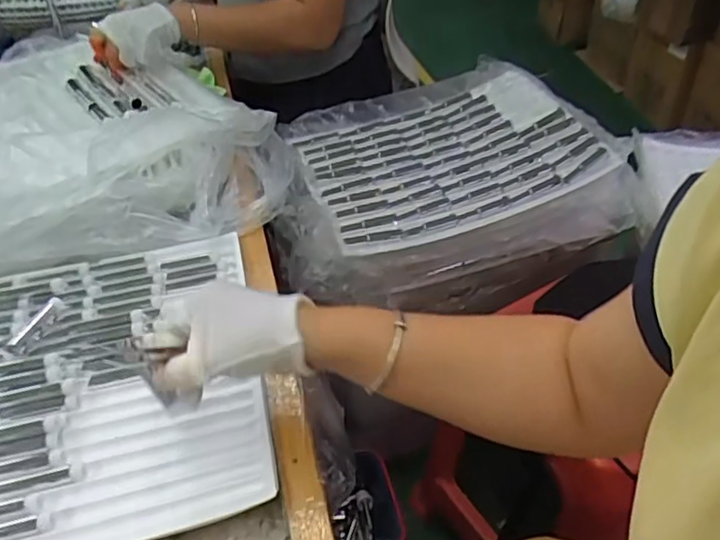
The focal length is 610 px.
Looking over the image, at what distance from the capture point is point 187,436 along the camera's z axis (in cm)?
48.5

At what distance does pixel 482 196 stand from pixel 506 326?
0.466 metres

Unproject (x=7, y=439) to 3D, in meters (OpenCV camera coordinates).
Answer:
(-0.278, 0.134, 0.484)

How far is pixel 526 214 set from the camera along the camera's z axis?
85.3 centimetres

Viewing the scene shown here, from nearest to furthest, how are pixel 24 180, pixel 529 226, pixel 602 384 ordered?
pixel 602 384
pixel 24 180
pixel 529 226

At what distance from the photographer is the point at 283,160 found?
790 millimetres

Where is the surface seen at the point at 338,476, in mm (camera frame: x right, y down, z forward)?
(-29, 277, 825)

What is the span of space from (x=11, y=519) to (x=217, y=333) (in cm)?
20.4

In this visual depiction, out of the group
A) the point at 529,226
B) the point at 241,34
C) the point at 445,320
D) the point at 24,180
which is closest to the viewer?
the point at 445,320

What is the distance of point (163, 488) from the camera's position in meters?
0.452

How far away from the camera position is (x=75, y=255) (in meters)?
0.651

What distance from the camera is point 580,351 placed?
38.9 cm

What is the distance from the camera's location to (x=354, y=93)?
130.1 cm

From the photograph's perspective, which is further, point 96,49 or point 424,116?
point 424,116

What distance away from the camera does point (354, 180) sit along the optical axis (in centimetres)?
90.1

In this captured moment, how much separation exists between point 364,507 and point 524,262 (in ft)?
1.814

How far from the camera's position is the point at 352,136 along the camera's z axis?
101.0cm

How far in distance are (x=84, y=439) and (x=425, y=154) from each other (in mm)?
646

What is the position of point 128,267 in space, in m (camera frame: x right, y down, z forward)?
(-0.240, -0.003, 0.638)

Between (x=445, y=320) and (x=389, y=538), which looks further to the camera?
(x=389, y=538)

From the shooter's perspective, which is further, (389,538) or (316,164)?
(389,538)

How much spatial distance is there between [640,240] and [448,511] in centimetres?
58.8

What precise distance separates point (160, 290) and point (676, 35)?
188.6cm
